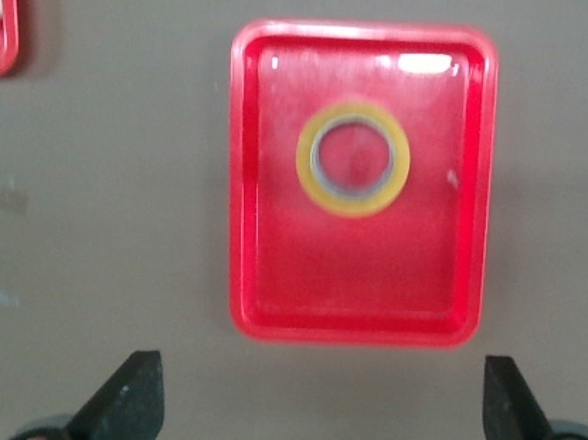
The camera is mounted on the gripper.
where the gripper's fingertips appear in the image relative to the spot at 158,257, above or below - Below
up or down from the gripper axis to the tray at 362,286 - Down
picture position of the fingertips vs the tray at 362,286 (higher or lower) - Lower
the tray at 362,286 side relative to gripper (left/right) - Right
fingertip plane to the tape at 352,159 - 42.6 centimeters
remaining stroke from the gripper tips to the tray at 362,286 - 42.8 centimeters
